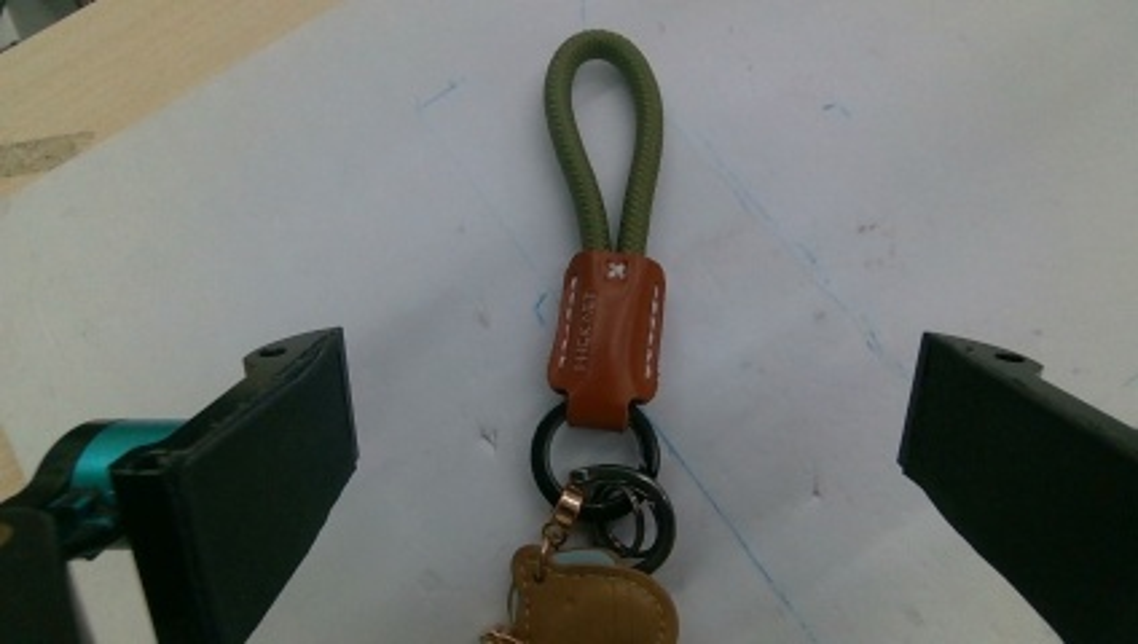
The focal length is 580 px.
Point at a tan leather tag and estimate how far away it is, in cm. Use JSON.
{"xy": [610, 320], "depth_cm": 12.7}
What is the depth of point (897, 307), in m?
0.138
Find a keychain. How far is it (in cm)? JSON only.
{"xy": [586, 594], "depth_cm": 11.6}
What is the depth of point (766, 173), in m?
0.150
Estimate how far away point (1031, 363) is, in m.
0.081
